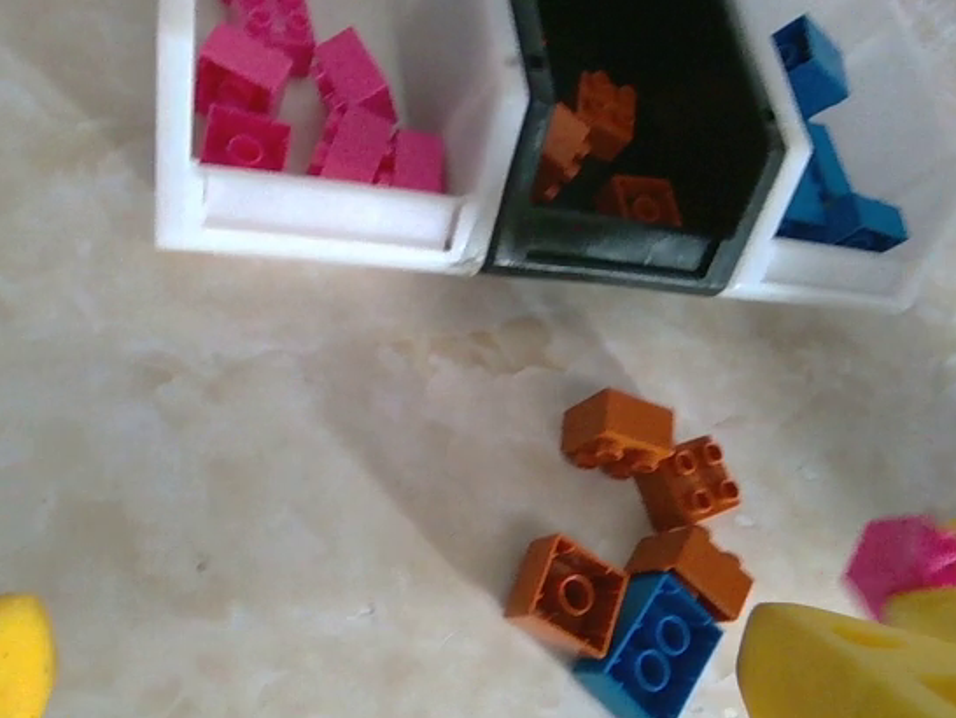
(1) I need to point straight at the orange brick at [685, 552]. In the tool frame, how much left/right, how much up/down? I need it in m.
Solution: 0.106m to the right, 0.093m down
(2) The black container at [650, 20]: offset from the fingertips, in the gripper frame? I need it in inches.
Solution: 5.0in to the right, 3.4in up, 12.5in forward
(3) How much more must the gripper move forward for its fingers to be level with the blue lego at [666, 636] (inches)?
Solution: Around 4.6in
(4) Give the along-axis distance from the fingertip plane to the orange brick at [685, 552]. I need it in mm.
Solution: Around 129mm
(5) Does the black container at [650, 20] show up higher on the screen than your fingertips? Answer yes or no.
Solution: Yes
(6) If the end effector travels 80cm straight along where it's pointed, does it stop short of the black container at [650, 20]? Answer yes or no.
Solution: No
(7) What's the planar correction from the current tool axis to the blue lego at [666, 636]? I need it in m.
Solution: 0.100m to the right, 0.122m down
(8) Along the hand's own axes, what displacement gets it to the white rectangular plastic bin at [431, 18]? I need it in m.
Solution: 0.015m to the right, 0.084m up, 0.268m forward
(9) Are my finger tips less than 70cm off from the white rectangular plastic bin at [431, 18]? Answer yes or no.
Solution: Yes
